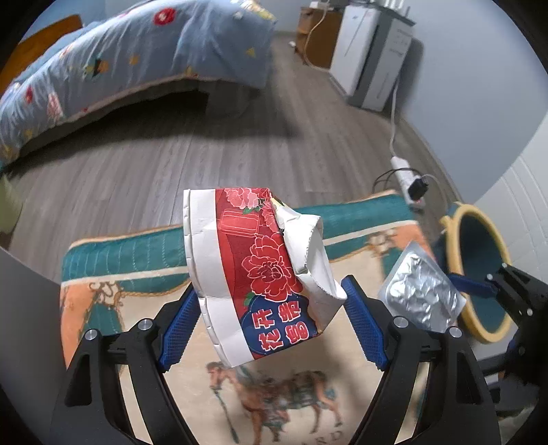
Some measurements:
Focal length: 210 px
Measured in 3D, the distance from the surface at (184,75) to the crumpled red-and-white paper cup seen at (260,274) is 69.7 centimeters.
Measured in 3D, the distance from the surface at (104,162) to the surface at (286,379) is 84.7 centimeters.
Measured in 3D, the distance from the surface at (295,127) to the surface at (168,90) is 49.5 centimeters.
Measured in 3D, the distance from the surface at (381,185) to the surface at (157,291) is 68.8 centimeters.
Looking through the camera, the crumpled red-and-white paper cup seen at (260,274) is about 10.4 centimeters away.
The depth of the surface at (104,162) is 56.6 centimeters.
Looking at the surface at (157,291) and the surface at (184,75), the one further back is the surface at (184,75).
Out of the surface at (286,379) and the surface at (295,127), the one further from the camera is the surface at (295,127).
